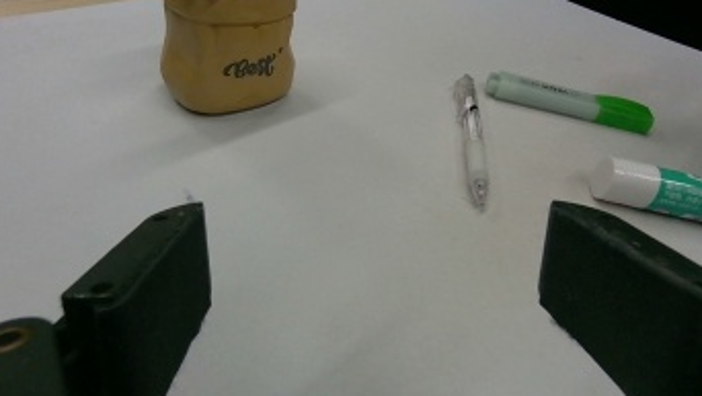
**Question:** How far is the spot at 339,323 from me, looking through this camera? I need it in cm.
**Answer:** 18.0 cm

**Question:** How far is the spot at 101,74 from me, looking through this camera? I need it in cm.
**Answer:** 28.9 cm

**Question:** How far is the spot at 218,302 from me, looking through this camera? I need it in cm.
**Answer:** 17.8 cm

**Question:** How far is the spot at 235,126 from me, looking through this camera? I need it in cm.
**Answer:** 26.9 cm

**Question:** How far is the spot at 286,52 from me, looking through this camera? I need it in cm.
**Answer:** 27.5 cm

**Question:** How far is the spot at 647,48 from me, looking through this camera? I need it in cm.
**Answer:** 47.7 cm

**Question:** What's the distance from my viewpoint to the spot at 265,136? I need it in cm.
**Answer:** 26.5 cm

